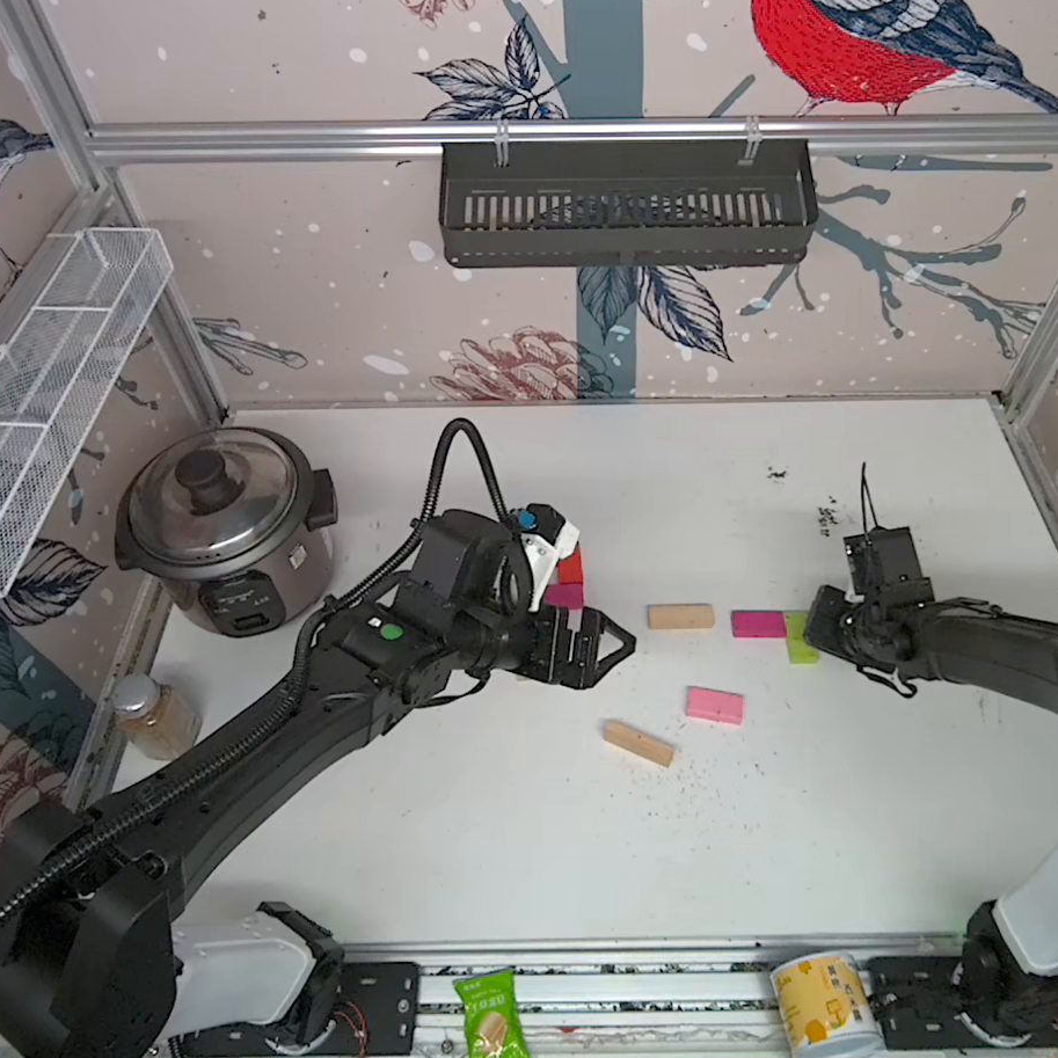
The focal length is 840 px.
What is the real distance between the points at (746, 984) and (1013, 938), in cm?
25.2
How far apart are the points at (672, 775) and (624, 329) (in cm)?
61.2
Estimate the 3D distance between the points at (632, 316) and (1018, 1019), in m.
0.877
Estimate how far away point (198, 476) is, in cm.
87.5
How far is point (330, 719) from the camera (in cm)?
53.0
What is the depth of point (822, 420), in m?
1.273
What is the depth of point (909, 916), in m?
0.800
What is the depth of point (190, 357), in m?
1.186
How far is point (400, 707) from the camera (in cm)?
58.4
